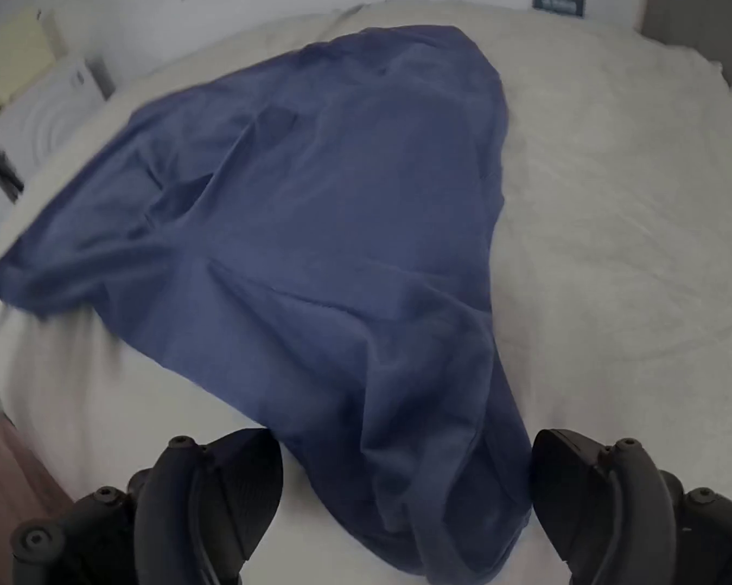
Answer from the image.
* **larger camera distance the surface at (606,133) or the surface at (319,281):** the surface at (606,133)
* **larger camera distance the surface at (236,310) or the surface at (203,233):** the surface at (203,233)
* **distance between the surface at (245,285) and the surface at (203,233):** 5 cm
